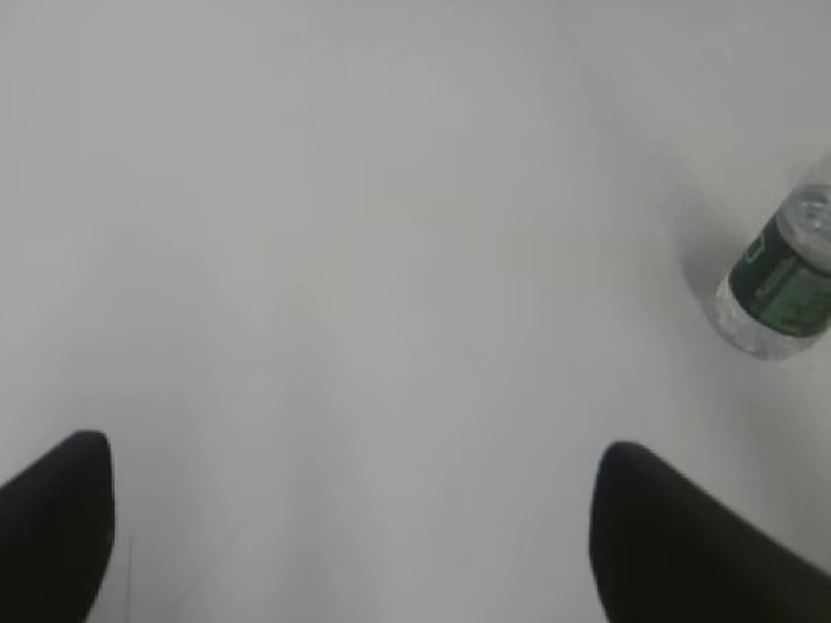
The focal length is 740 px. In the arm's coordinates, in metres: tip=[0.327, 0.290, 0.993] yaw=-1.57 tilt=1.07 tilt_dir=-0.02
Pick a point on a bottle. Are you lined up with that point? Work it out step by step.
Bottle: pixel (780, 284)
Where the gripper would land if it went straight down: below the picture
Offset right in the picture ≈ 0.234 m
Offset up in the picture ≈ 0.203 m
Picture right, in the arm's axes = (cos(yaw), sin(yaw)) = (cos(-1.57), sin(-1.57)) = (0.001, -1.000)
Picture up, in the arm's axes = (-sin(yaw), cos(yaw)) = (1.000, 0.001)
Move = offset right * picture right + offset up * picture up = 0.234 * (0.001, -1.000) + 0.203 * (1.000, 0.001) = (0.203, -0.234) m
Goal = tip + move = (0.327, 0.290) + (0.203, -0.234) = (0.530, 0.056) m
Length of the move = sqrt(0.203^2 + (-0.234)^2) = 0.310 m
Lined up (within 0.02 m)? 0.310 >= 0.02, so no
